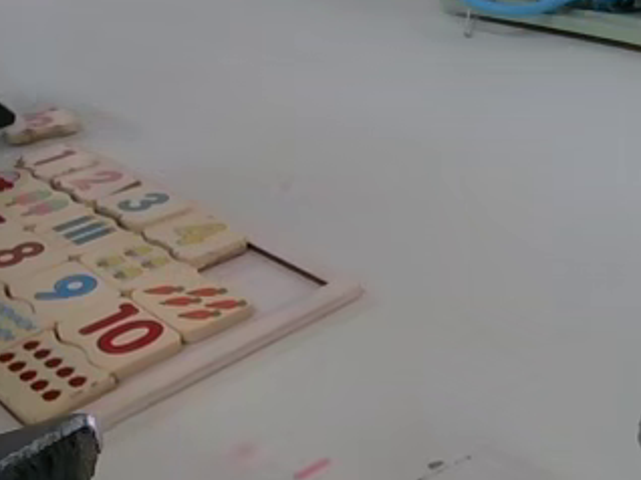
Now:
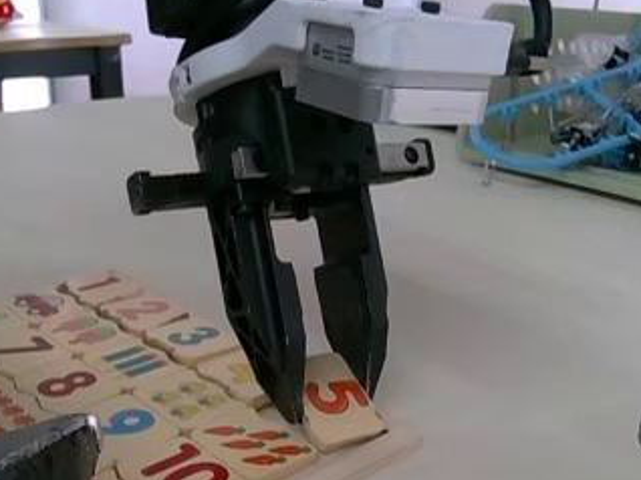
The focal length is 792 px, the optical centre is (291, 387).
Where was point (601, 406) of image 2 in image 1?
[550, 252]
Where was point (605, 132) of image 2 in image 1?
out of view
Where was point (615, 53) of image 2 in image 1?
out of view
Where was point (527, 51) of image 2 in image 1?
out of view
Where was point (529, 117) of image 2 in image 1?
out of view
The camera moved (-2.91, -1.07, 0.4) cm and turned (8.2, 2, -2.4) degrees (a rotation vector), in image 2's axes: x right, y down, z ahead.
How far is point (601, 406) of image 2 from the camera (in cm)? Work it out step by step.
Same point in image 1: (550, 252)
Lens distortion: small
Without the rotation = (550, 252) rotated by (-8.2, -2, 2.4) degrees = (520, 378)
Shift in x = 520 - 601 = -81 px
Pixels from centre = 520 - 291 = 229 px
Depth = (focal length * move right - pixels from centre * move ahead) / shift = (792 * (-2.91) - 229 * 0.4) / (-81) = (-2304.72 - 91.6) / (-81) = -2396.32 / (-81) = 29.6 cm
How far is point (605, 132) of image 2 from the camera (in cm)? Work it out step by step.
Same point in image 1: out of view, so can't triangulate
Depth ≈ 55.9 cm
